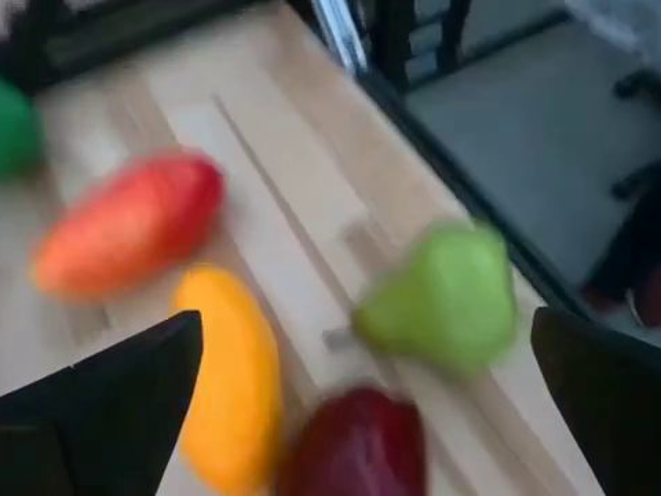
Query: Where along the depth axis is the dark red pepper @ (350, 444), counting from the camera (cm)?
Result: Close to 18.3 cm.
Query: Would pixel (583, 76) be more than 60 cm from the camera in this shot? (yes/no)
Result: yes
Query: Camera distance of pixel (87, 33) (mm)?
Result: Approximately 370 mm.
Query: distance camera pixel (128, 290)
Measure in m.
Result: Somewhere near 0.280 m.
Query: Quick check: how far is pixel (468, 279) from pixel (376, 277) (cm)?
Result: approx 8.3 cm
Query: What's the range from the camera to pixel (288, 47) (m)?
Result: 0.374 m, roughly.
